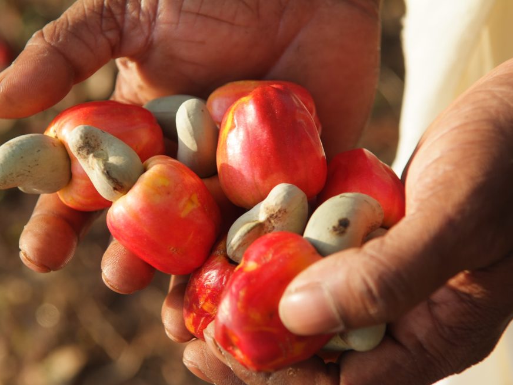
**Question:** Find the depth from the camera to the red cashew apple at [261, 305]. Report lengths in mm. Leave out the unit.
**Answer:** 372

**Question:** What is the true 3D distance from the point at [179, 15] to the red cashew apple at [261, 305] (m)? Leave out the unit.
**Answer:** 0.239

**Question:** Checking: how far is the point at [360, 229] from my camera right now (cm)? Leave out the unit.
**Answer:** 39.0

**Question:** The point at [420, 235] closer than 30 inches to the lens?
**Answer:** yes

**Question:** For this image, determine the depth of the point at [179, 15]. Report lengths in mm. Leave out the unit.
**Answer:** 551

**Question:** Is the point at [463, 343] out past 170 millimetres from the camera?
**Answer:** yes

